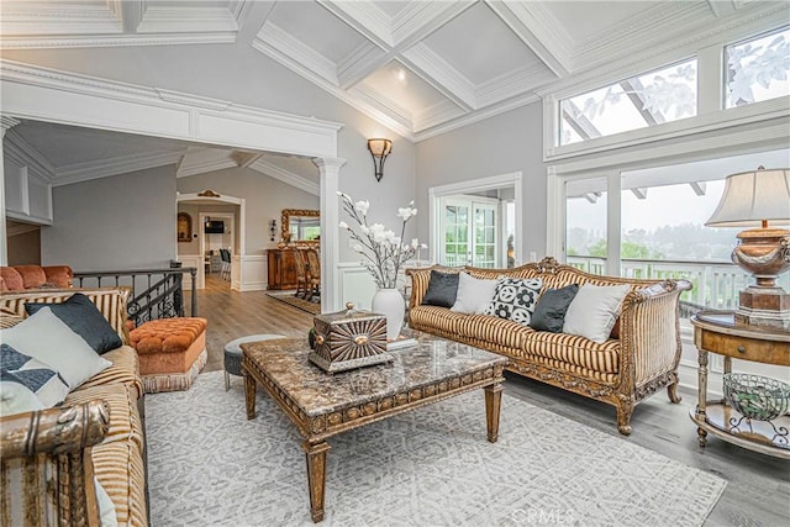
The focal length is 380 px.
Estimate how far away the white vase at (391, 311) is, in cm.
247.1
